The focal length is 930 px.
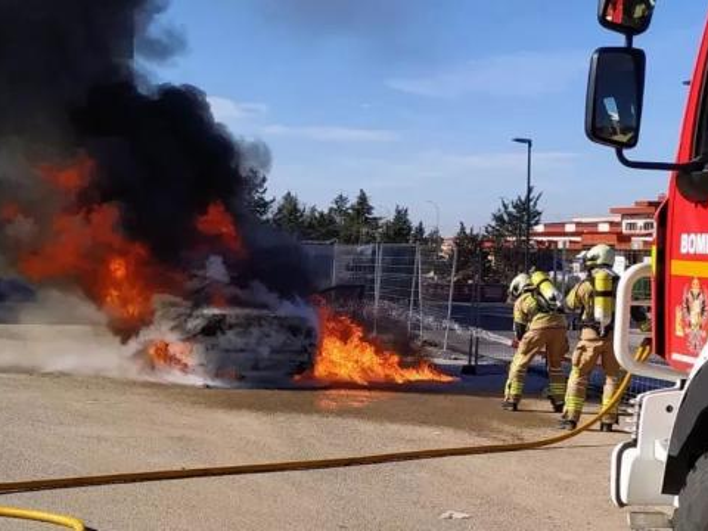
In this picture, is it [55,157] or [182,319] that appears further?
[55,157]

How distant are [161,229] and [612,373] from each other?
6389 mm

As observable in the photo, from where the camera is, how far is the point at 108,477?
5.78 metres

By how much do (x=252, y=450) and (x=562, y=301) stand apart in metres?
3.90

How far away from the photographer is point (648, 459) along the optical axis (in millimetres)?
3396

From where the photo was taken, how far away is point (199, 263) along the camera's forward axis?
38.7 feet

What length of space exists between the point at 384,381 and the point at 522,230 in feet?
72.5

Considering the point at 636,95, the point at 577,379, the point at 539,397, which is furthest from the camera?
the point at 539,397

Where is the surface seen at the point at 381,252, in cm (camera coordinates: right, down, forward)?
(45, -21, 1540)

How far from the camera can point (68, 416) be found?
8.02 m

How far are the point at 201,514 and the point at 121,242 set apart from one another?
739 centimetres

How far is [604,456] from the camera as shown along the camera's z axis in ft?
23.8

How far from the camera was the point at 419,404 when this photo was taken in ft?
30.8

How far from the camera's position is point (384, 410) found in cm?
895

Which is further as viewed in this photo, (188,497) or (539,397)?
(539,397)

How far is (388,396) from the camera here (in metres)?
9.95

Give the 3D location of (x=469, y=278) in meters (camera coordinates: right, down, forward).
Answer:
(2.50, 0.27, 20.14)

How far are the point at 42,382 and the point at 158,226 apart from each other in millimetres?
3105

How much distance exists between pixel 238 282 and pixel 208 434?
4.03 meters

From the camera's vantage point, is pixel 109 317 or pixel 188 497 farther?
pixel 109 317

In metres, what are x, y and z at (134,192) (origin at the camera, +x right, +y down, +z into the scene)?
(-2.99, -1.00, 12.73)

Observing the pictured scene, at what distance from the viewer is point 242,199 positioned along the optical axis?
14.3m

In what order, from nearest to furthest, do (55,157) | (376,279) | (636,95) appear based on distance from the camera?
(636,95)
(55,157)
(376,279)
